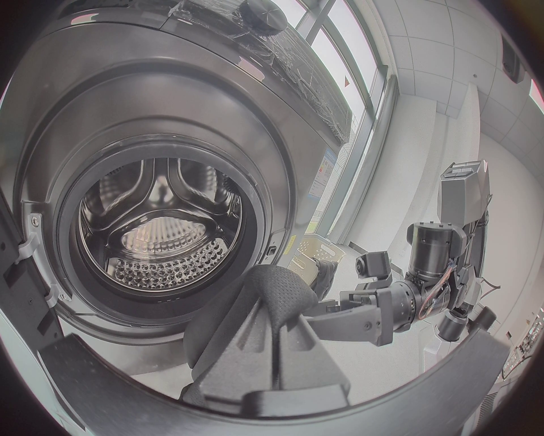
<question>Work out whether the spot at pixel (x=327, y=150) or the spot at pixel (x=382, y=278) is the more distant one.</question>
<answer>The spot at pixel (x=327, y=150)</answer>
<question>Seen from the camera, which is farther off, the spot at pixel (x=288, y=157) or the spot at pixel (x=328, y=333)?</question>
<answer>The spot at pixel (x=288, y=157)</answer>
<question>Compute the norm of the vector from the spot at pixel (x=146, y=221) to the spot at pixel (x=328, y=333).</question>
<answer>50.9 centimeters</answer>
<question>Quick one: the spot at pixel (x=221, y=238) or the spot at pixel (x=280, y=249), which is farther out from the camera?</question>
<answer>The spot at pixel (x=221, y=238)</answer>
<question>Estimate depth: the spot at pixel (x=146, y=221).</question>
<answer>36.4 centimeters</answer>
